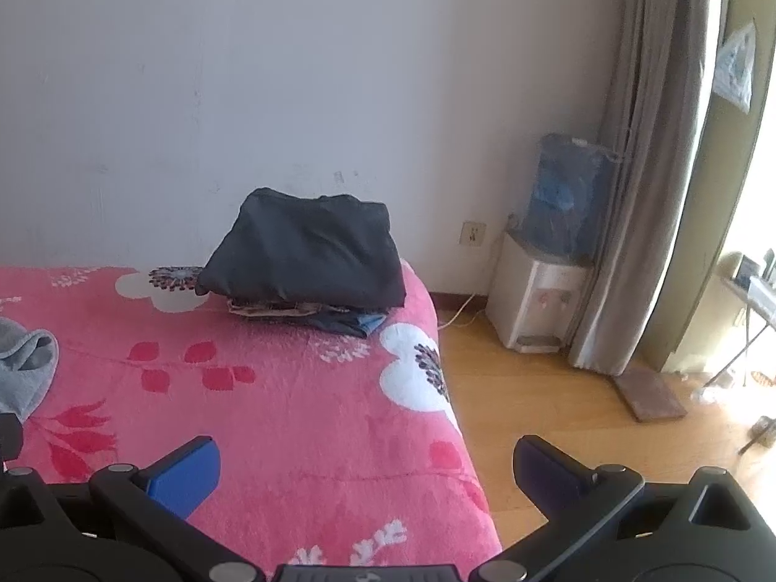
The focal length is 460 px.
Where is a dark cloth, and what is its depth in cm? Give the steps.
Position in the image: (329, 250)
Edges: (222, 241), (399, 258)
Apparent span = sqrt((399 - 222)^2 + (258 - 241)^2) = 178 px
Real span ≈ 26.1 cm
Depth = focal length * real span / apparent span = 460 * 26.1 / 178 = 67.4 cm
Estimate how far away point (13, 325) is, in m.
0.556
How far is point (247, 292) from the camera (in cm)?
61.3
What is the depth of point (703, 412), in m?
1.336
